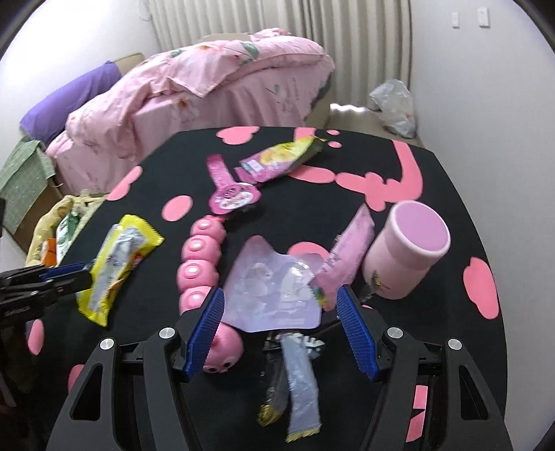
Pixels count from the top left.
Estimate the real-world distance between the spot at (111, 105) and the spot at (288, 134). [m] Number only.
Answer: 0.597
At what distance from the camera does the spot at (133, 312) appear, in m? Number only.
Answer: 0.156
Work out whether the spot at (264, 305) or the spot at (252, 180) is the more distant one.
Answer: spot at (252, 180)
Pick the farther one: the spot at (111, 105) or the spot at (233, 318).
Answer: spot at (111, 105)
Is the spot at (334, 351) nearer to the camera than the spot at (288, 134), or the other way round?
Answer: spot at (334, 351)
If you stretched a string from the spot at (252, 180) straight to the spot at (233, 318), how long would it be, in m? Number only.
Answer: 0.164
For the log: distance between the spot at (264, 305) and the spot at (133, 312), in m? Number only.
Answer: 0.122
